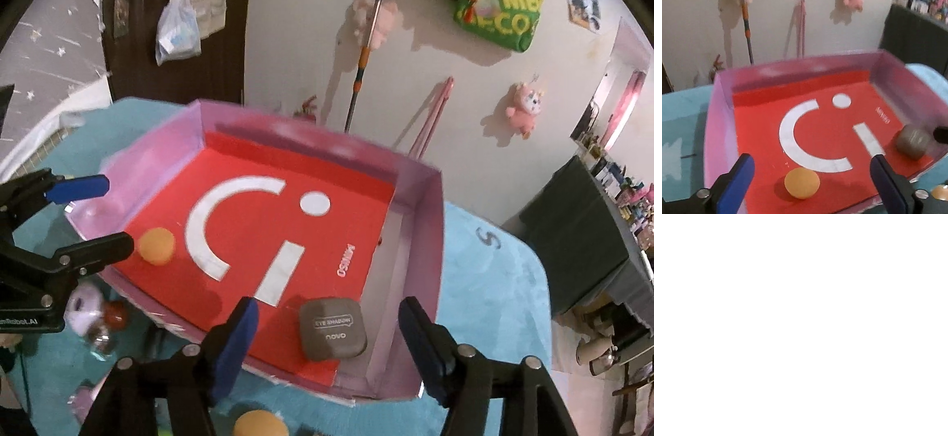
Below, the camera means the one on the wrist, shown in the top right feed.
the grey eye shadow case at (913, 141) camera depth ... 9 inches
